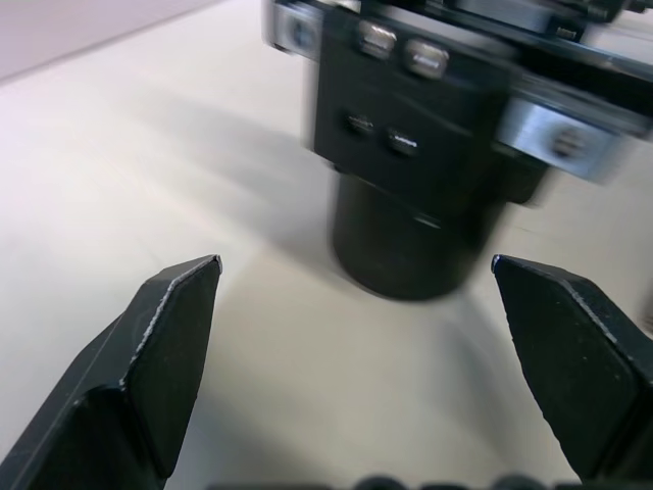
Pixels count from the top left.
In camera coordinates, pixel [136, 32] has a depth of 246 mm.
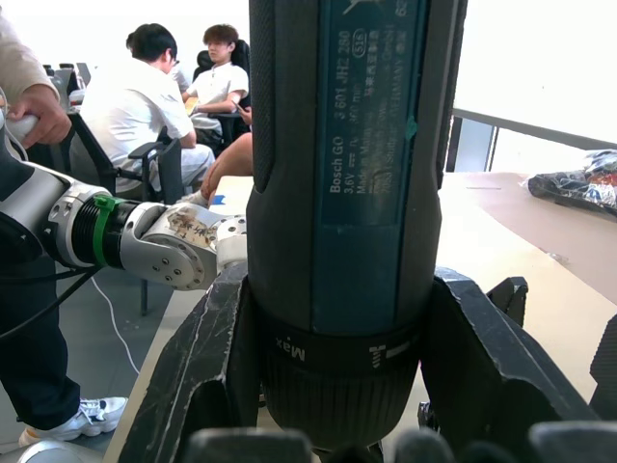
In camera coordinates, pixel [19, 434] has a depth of 970 mm.
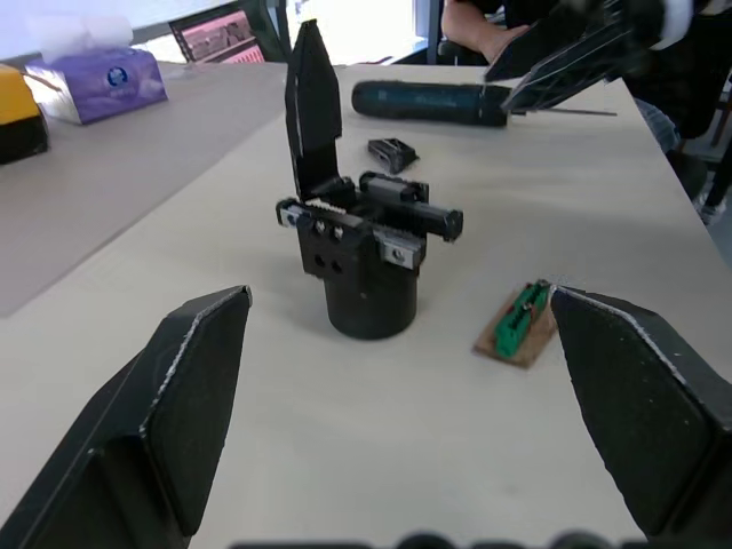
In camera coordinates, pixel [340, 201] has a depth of 217 mm.
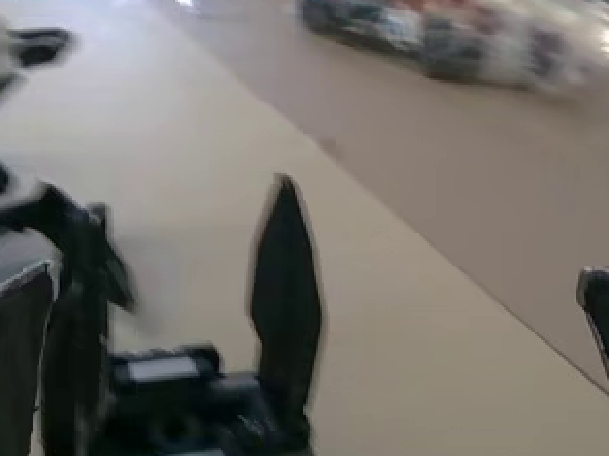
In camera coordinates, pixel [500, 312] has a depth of 406 mm.
